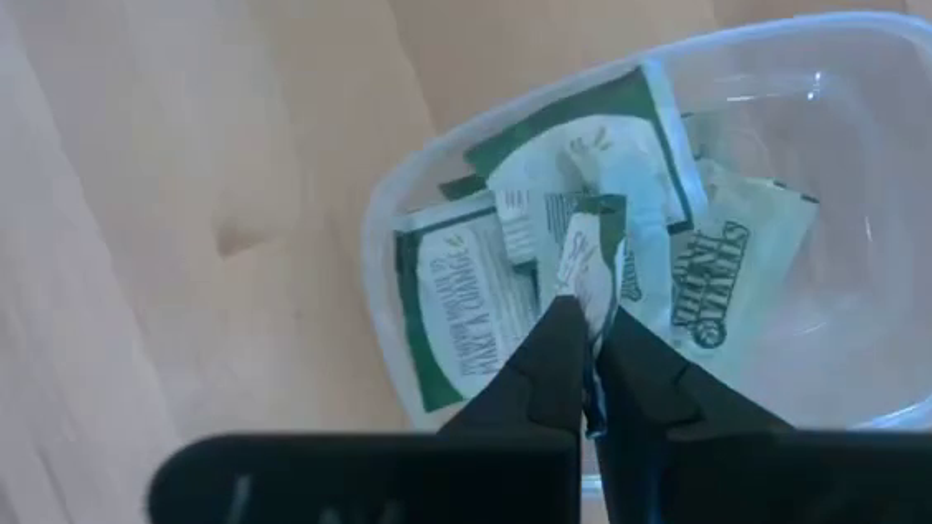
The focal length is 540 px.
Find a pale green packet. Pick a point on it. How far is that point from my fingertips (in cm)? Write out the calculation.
Where the fingertips would meet: at (580, 328), depth ~ 10.9 cm
Pale green packet: at (736, 253), depth ~ 13.7 cm
Ahead = object depth - fingertip depth = 13.7 - 10.9 = 2.8 cm
Right of the fingertips ~ 4.3 cm
Down from the fingertips ~ -1.4 cm
Straight-line distance = sqrt(ahead**2 + right**2 + down**2) = sqrt(2.8**2 + 4.3**2 + (-1.4)**2) = 5.3 cm
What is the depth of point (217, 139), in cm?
19.4
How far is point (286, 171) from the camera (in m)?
0.191
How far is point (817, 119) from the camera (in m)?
0.156
